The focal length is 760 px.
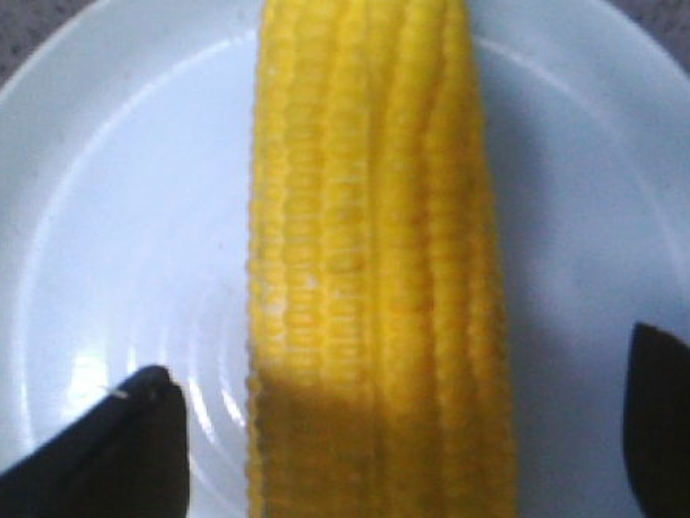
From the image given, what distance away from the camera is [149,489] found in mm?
105

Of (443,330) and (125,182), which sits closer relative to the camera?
(443,330)

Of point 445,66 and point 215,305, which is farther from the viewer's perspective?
point 215,305

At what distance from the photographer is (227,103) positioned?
18.0cm

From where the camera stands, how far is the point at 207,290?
179 mm

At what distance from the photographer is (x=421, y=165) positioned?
0.425 ft

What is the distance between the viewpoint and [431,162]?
5.13 inches

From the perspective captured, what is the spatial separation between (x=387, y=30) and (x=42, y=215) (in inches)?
3.71

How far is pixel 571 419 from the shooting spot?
0.171 meters

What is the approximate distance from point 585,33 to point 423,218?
0.066 meters

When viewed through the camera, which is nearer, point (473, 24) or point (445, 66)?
point (445, 66)

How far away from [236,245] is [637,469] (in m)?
0.101

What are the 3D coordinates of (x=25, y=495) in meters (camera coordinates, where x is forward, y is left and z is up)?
(0.084, 0.033, -0.024)

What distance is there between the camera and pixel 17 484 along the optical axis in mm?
86

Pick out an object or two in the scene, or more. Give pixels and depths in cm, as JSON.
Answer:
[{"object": "corn", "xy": [372, 240], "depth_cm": 12.7}, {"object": "plate", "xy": [106, 207], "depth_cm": 18.1}]

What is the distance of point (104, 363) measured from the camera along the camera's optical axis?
181mm

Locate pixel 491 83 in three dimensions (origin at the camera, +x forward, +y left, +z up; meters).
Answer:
(0.174, -0.034, 0.041)
